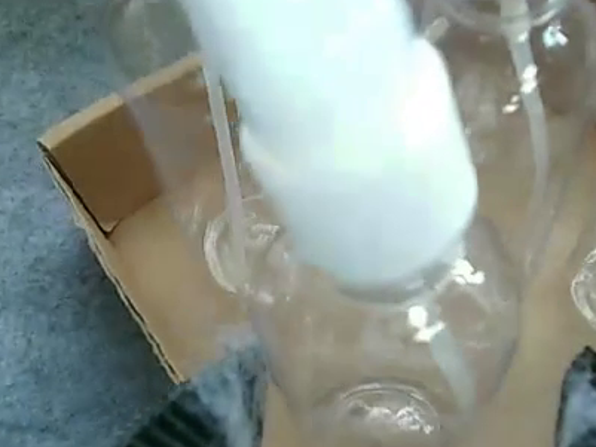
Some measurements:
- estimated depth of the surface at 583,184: 21 cm
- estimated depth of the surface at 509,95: 13 cm
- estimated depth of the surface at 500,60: 12 cm
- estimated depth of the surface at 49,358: 20 cm
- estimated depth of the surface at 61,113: 26 cm
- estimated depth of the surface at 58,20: 29 cm
